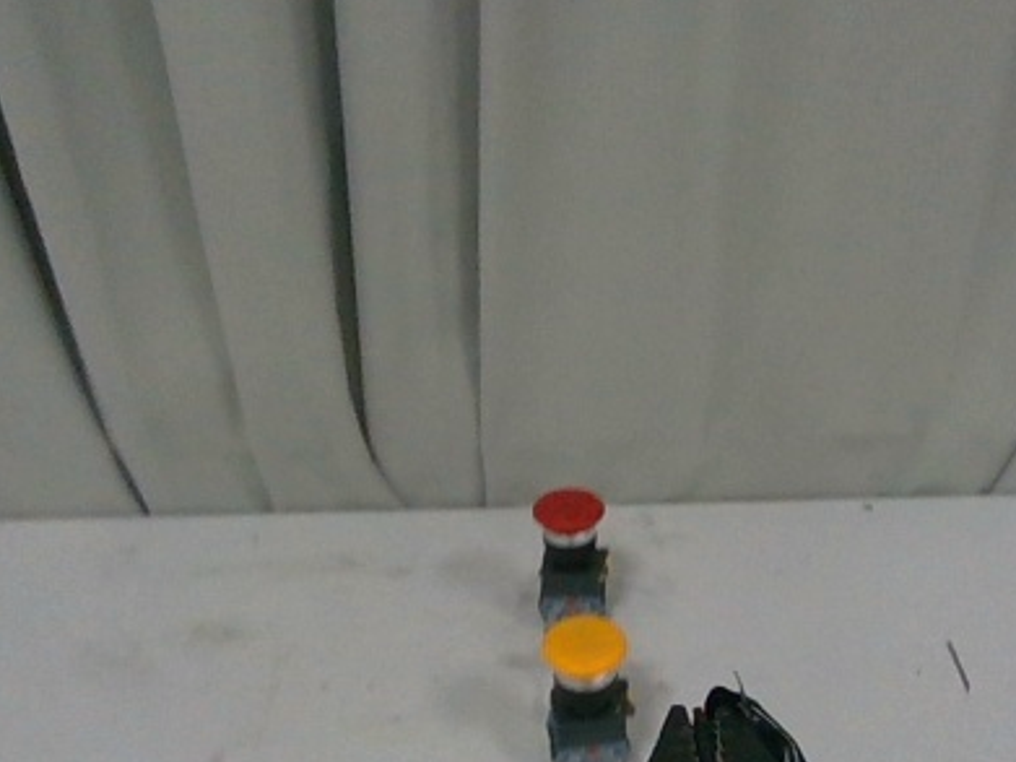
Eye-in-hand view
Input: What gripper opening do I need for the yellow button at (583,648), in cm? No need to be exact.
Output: 4 centimeters
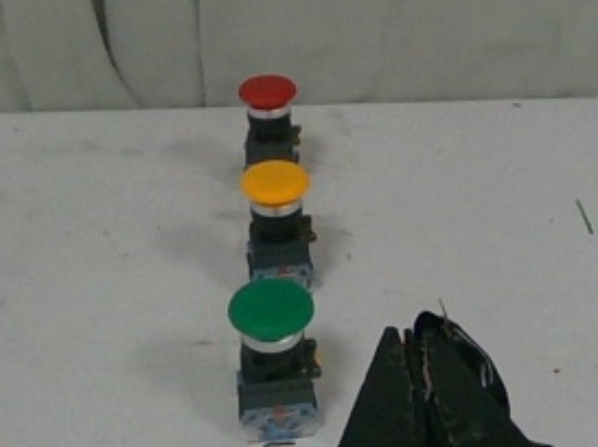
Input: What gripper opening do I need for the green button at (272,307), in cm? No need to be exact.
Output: 4 centimeters
